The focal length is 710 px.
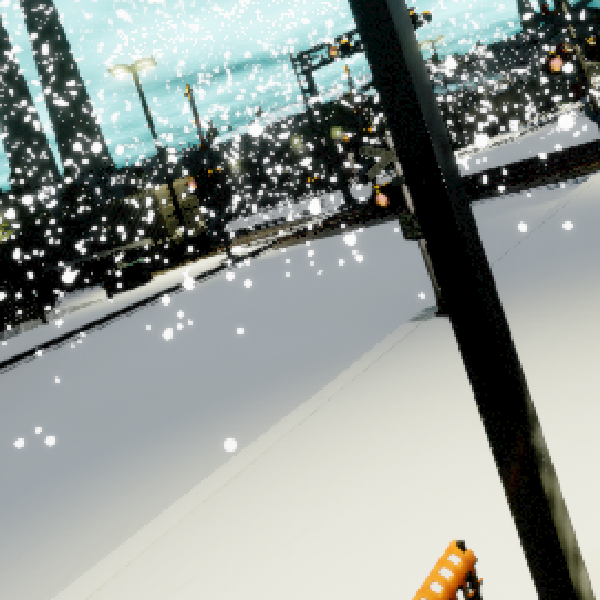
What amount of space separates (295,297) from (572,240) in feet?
24.4

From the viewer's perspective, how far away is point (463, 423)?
696 cm

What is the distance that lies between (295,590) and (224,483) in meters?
2.33

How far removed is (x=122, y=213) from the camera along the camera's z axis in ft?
124

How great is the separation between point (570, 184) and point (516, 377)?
20.0 meters

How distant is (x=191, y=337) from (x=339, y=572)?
1252cm

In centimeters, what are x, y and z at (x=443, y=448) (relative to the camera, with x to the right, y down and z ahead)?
(130, 125, 664)

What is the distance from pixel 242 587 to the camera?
18.7ft

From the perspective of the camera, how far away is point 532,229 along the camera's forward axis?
48.5ft

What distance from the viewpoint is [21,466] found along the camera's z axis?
39.1ft

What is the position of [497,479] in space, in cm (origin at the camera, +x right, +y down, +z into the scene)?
(155, 133, 582)

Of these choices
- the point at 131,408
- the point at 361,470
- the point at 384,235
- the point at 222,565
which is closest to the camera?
the point at 222,565

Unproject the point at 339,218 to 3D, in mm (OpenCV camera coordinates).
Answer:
(1892, -3916, 32486)

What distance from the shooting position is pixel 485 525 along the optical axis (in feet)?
17.3

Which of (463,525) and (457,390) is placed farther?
(457,390)

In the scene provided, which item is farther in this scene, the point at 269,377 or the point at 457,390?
the point at 269,377

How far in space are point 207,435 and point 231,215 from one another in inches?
2695

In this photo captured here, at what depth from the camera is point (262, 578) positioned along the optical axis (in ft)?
18.8

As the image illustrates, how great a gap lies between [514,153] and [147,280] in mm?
22276

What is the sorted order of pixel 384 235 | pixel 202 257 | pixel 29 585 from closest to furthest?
pixel 29 585, pixel 384 235, pixel 202 257

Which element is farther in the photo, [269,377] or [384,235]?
[384,235]

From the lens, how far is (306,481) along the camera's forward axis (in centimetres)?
703

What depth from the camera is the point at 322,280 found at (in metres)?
19.4
